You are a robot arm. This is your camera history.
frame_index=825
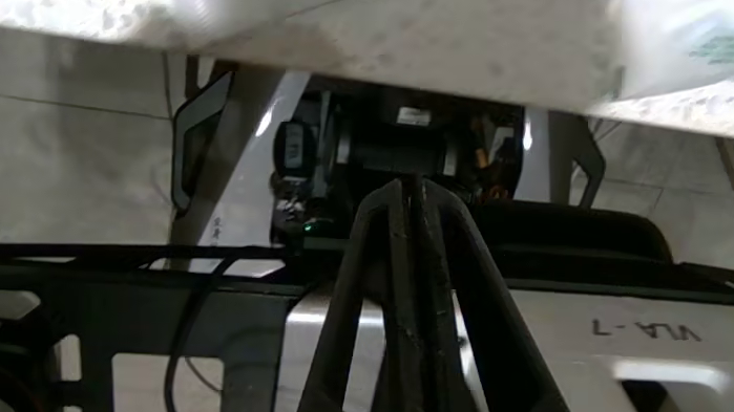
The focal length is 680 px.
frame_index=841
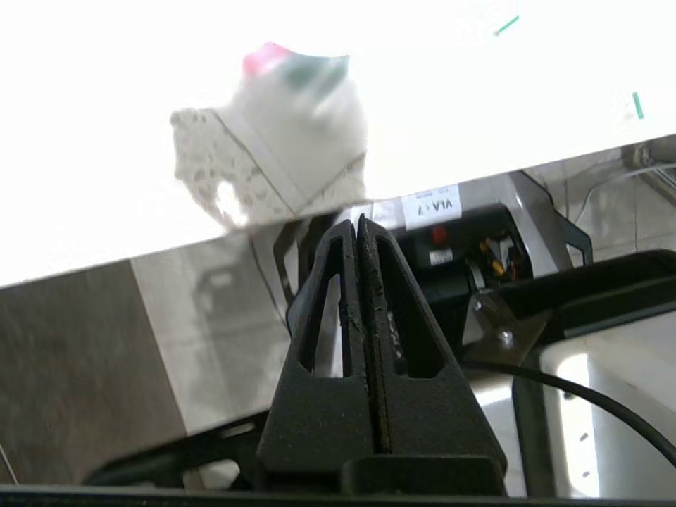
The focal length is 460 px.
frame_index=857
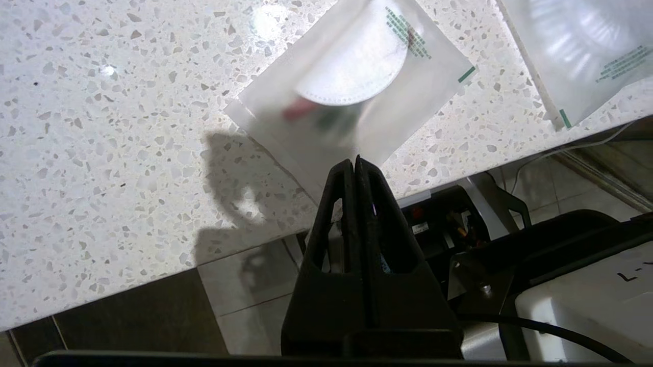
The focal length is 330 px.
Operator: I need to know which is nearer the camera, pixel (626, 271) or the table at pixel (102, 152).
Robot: the table at pixel (102, 152)
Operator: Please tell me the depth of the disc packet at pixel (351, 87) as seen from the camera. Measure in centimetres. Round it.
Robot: approximately 15 cm
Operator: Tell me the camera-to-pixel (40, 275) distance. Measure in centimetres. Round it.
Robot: approximately 15 cm
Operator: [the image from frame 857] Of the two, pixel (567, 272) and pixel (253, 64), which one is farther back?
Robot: pixel (567, 272)
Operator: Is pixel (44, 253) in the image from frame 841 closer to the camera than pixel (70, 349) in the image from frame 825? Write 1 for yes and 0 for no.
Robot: 1
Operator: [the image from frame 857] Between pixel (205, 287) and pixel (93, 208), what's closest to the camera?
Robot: pixel (93, 208)
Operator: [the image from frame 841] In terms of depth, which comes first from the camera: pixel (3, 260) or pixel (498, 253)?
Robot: pixel (3, 260)
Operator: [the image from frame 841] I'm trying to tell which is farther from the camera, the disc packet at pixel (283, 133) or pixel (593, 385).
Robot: pixel (593, 385)
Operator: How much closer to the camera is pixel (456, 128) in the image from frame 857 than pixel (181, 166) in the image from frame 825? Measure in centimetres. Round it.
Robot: 77 cm
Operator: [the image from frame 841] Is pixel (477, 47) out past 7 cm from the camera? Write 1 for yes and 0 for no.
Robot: 1
